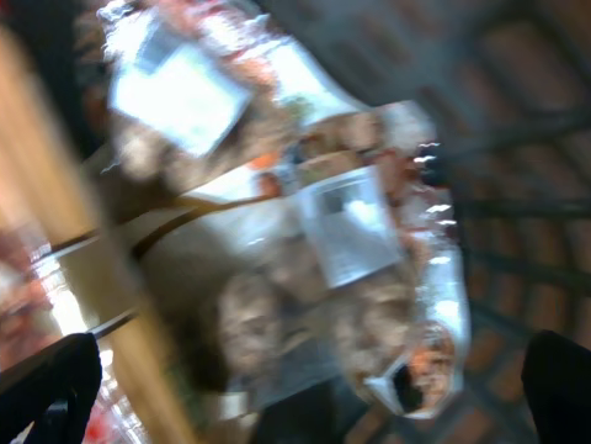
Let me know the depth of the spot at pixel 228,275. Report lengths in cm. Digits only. 17.9
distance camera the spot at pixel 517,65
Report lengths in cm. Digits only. 22.9
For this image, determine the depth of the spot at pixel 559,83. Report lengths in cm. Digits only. 23.2
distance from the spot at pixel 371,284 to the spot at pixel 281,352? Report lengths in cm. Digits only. 5.1
